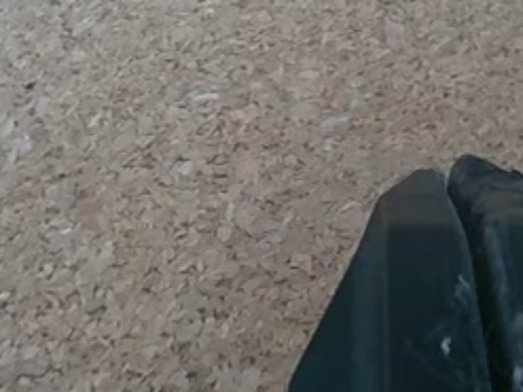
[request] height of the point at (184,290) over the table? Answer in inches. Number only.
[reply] 0.0
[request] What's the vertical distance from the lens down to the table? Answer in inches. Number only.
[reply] 3.5
